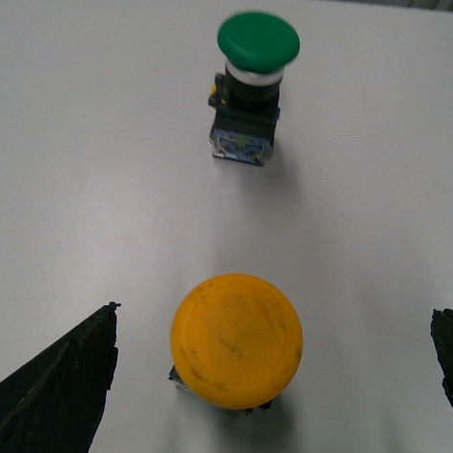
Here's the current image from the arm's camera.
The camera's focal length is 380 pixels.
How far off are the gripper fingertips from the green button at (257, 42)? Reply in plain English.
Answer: Distance from the fingertips to the green button at (257, 42): 13.0 centimeters.
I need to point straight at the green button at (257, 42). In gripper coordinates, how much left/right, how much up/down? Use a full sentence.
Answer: You'd move 0.1 centimeters to the right and 5.9 centimeters up.
